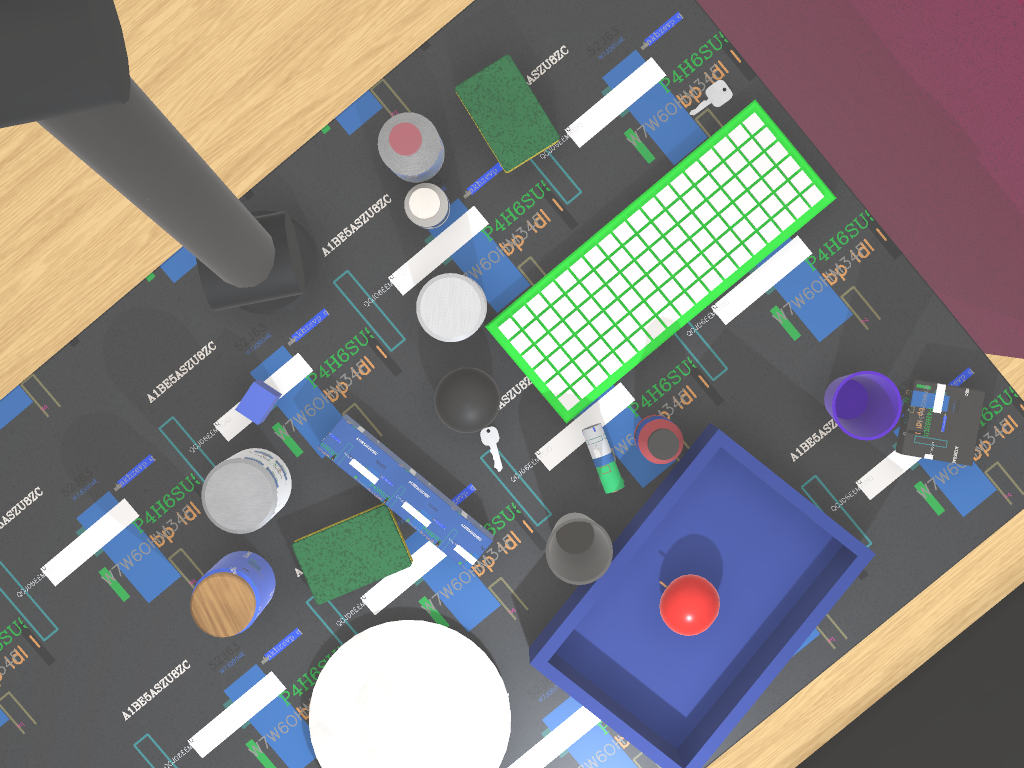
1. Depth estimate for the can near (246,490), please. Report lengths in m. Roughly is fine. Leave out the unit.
1.6
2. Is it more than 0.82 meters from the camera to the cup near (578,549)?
Yes
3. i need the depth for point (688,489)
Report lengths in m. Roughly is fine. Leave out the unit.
1.7
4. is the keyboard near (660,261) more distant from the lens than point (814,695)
No
